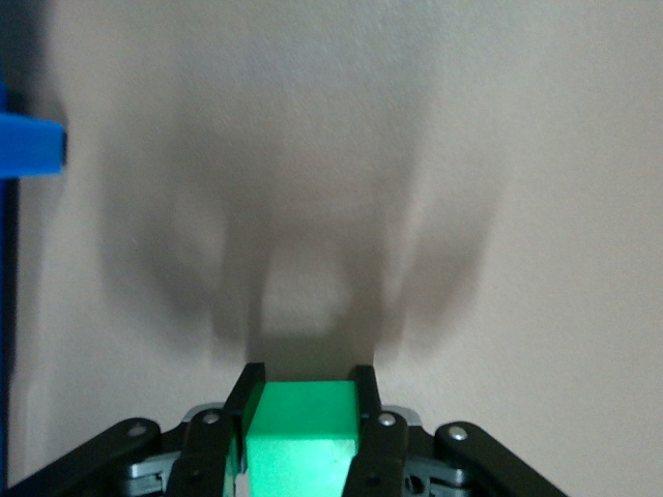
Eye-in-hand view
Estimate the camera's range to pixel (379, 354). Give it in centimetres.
15.6cm
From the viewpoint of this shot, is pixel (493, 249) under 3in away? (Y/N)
N
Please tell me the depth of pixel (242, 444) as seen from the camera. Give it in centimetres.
12.3cm
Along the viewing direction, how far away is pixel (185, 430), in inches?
4.7in
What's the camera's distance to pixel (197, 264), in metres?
0.150m
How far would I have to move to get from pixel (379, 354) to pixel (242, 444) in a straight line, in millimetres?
60mm
